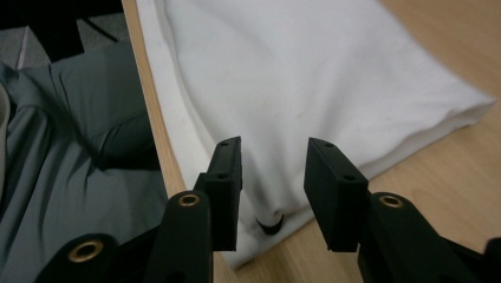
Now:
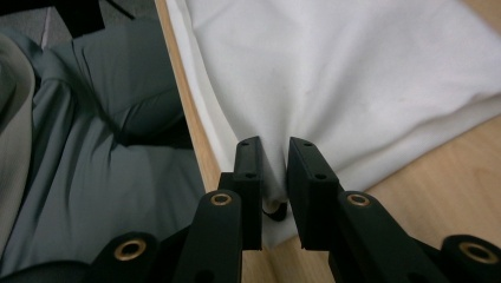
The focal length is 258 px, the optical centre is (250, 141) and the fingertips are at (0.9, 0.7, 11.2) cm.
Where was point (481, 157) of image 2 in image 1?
[418, 179]
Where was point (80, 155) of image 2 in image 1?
[56, 181]
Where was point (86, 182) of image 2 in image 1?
[62, 209]
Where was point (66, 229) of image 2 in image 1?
[39, 259]
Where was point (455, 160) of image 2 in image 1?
[397, 182]
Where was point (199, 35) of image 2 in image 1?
[182, 67]
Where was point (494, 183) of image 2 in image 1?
[428, 202]
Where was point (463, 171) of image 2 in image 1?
[403, 192]
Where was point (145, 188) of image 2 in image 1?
[122, 212]
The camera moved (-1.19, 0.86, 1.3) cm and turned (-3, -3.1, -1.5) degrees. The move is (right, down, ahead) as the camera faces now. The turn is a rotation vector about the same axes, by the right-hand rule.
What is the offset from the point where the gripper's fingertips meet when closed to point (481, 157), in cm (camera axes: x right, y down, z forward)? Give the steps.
Same point in image 1: (418, 179)
Lens distortion: small
Without the rotation = (418, 179) rotated by (3, 3.1, 1.5) degrees = (436, 171)
Shift in x = 436 - 481 = -45 px
Pixels from centre = 436 - 250 = 186 px
Depth = (focal length * move right - pixels from centre * move ahead) / shift = (258 * (-1.19) - 186 * 1.3) / (-45) = (-307.02 - 241.8) / (-45) = -548.82 / (-45) = 12.2 cm
Right of the camera ≈ 11.1 cm
Down from the camera ≈ 0.8 cm
Offset = (right, down, depth) - fingertips = (11.1, 0.8, 12.2) - (0.9, 0.7, 11.2) = (10.2, 0.1, 1.0) cm
Is that point where the fingertips would close? no
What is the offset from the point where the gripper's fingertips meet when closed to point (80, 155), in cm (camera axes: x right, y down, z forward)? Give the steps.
Same point in image 1: (56, 181)
Lens distortion: small
Without the rotation = (56, 181) rotated by (3, 3.1, 1.5) degrees = (77, 161)
Shift in y = 161 - 155 = 6 px, too small to triangulate
Estimated depth ≈ 27.2 cm
Right of the camera = (x - centre x) * depth / focal length = (80 - 250) * 27.2 / 258 = -17.9 cm
Down from the camera = (y - centre y) * depth / focal length = (155 - 141) * 27.2 / 258 = 1.5 cm
Offset = (right, down, depth) - fingertips = (-17.9, 1.5, 27.2) - (0.9, 0.7, 11.2) = (-18.8, 0.8, 16.0) cm
Is that point where the fingertips would close? no
